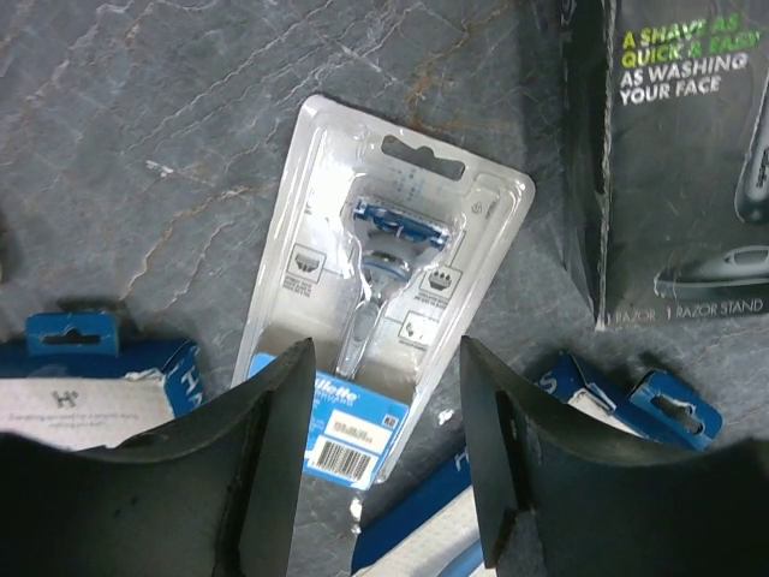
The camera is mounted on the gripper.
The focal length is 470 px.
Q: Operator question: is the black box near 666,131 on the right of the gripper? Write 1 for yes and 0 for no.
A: 1
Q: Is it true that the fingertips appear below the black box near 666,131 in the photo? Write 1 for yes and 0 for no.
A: 1
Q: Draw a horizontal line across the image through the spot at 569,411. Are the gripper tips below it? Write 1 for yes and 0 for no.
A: 0
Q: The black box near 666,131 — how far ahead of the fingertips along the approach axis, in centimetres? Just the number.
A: 4.3
